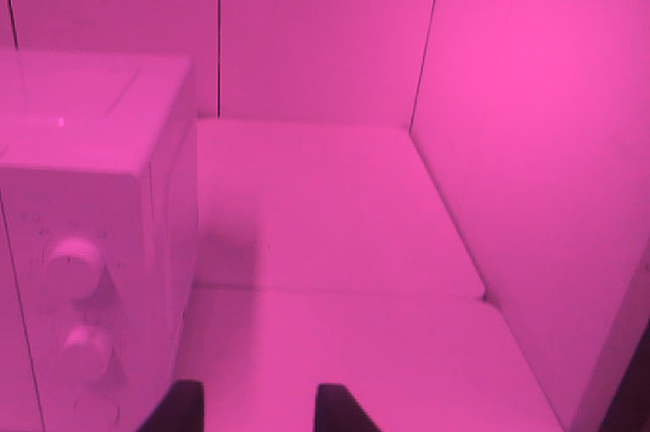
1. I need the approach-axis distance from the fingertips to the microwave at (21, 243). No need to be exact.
~23cm
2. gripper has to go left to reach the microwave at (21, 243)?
Yes
